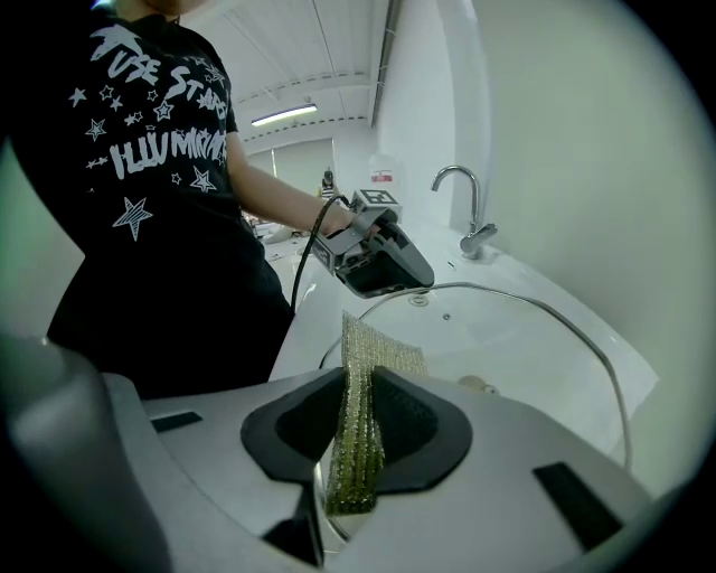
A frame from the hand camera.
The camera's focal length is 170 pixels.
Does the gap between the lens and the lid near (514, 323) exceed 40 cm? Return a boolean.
false
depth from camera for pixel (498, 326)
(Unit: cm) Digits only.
25.5
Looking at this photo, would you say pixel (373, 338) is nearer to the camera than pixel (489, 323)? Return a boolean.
true
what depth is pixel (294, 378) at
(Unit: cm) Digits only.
8.6
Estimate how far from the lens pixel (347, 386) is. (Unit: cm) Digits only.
10.1
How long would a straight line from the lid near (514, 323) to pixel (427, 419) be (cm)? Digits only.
32.9
